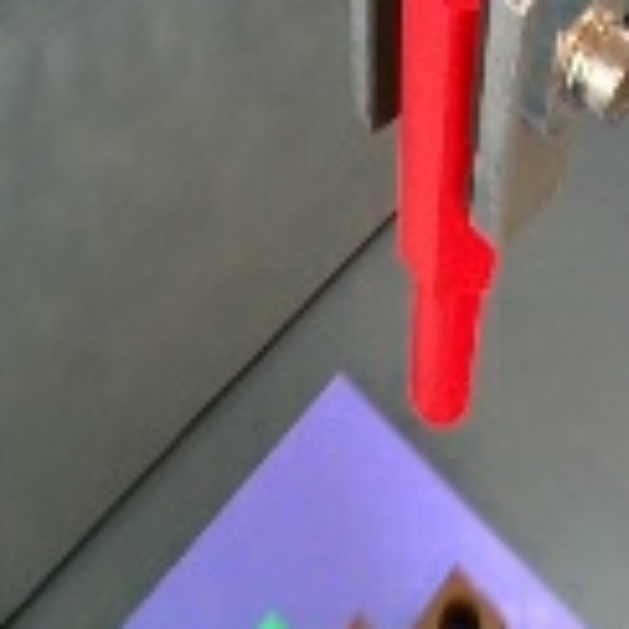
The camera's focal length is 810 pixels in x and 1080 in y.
- farther item, point (523,33) vs point (590,538): point (590,538)
- depth to point (59,311): 0.44 m
- line length point (523,33) to point (64,600): 0.40 m
- depth diff point (177,317) - point (342,610): 0.10 m
- point (353,492) depth (from camera): 0.39 m
- viewer distance to point (64,600): 0.44 m
